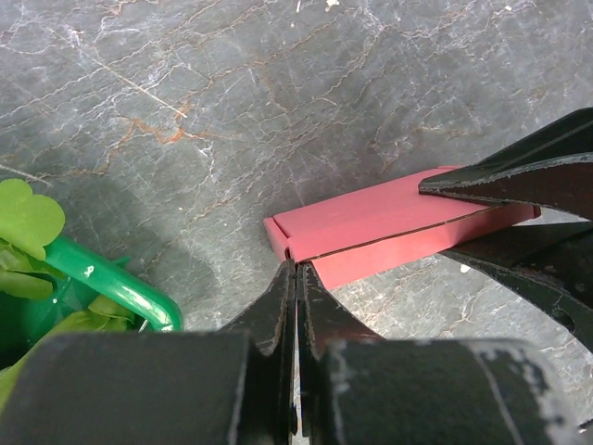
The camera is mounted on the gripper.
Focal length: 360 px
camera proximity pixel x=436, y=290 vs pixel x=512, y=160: Pixel x=512, y=160
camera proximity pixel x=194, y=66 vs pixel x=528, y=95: Pixel x=194, y=66
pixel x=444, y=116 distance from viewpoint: 25.3cm
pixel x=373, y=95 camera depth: 24.4cm
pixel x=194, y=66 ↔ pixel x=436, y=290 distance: 22.0cm
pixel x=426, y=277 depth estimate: 25.4cm
